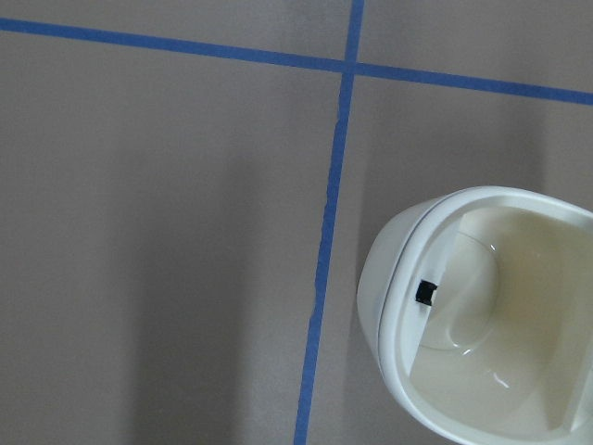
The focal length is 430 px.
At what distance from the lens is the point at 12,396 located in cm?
35.5

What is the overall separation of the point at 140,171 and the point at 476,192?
0.26 m

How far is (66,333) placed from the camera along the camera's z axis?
1.164 feet

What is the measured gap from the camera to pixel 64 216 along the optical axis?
0.35 m

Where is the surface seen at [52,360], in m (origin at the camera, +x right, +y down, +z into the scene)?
(-0.204, 0.116, 0.355)

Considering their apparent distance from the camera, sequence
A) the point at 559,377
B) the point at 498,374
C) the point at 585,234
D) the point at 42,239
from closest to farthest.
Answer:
the point at 585,234
the point at 559,377
the point at 498,374
the point at 42,239

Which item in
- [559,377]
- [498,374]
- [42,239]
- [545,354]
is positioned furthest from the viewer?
[42,239]

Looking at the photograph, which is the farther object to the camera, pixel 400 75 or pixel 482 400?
pixel 400 75

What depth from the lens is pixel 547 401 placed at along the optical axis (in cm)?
26.9

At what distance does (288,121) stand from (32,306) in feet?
0.86

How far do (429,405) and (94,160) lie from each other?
0.31m

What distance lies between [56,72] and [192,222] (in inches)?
6.63

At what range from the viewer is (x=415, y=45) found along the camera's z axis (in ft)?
1.17

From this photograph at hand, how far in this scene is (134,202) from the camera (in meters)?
0.35

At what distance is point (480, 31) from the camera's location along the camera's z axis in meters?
0.35

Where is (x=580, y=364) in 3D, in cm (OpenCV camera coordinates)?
(17.0, 8.6, 25.5)

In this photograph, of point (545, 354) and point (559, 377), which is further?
point (545, 354)

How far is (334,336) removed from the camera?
35.5 centimetres

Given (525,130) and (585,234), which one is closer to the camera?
(585,234)

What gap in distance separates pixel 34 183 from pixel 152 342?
165 millimetres

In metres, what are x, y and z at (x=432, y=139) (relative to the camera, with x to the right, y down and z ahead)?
(0.113, -0.068, 0.355)

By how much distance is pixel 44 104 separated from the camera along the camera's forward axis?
35.4 cm

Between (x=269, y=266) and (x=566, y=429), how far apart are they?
0.23 metres
